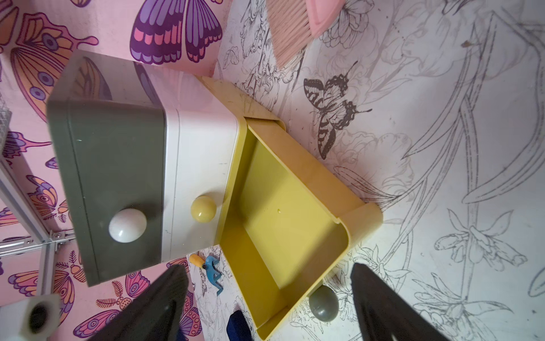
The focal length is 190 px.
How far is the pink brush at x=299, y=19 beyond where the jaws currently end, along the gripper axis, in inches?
8.0 inches more.
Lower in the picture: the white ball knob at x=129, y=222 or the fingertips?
In the picture, the fingertips appear lower than the white ball knob at x=129, y=222.
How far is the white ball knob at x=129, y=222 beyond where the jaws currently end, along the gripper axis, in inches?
2.8 inches more.
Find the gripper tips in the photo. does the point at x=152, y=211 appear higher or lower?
In the photo, the point at x=152, y=211 appears higher than the gripper tips.
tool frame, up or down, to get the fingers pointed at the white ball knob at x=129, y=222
It's down.
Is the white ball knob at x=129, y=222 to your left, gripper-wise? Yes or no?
Yes.
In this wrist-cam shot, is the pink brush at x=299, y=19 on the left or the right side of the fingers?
I'd say right.
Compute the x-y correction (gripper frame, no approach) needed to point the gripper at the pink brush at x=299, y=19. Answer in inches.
It's 1.4 inches to the right and 5.1 inches up in the gripper's frame.
